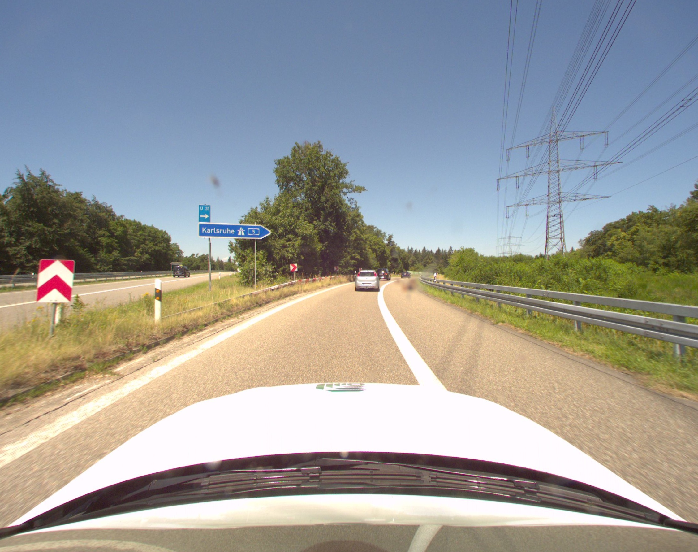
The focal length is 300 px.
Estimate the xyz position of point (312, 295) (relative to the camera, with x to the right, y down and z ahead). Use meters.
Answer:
(-2.04, 1.02, 16.34)

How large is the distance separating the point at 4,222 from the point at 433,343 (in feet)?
249

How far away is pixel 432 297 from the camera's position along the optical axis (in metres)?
16.6

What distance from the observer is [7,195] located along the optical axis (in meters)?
59.7

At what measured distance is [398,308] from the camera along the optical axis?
37.5 feet

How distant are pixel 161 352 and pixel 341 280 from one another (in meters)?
26.7

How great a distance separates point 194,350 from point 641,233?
9607cm

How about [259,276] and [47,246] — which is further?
[47,246]

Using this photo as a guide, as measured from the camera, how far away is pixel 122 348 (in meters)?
4.80

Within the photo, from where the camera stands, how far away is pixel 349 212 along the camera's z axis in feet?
104

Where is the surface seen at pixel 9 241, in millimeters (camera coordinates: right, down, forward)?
(-60553, -5970, 50624)

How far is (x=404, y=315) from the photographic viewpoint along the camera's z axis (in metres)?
9.70

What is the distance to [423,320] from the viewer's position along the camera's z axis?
8.89m

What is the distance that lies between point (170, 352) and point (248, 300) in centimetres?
605

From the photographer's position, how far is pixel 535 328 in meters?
7.27

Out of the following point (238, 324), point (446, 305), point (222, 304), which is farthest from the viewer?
point (446, 305)

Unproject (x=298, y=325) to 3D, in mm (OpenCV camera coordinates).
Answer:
(-1329, 1269, 7758)

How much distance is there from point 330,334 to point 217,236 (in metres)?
12.9

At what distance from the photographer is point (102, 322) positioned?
16.7 feet

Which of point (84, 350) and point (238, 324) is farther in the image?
point (238, 324)

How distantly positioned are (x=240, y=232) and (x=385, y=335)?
1299cm

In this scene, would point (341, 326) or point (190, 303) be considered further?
point (190, 303)

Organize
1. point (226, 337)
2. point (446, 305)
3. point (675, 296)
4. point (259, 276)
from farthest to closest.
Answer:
1. point (675, 296)
2. point (259, 276)
3. point (446, 305)
4. point (226, 337)
